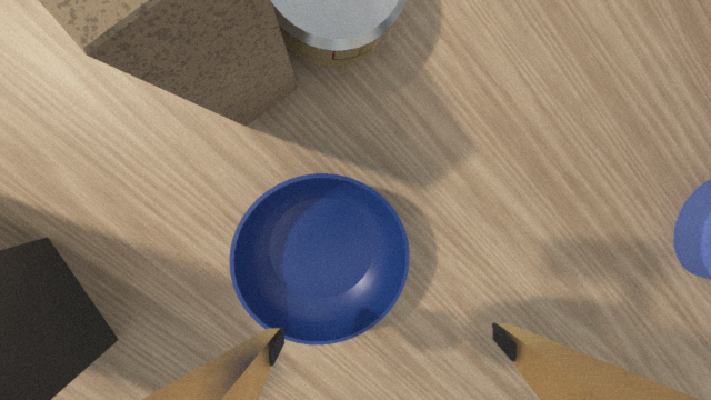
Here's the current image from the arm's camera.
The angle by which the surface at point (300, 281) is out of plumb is 90 degrees.
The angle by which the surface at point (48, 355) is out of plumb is 0 degrees.
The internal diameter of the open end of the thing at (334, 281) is 4.0 inches.
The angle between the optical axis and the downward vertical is 11 degrees.
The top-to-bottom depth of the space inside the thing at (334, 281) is 1.0 inches.
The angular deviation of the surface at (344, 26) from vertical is 90 degrees.
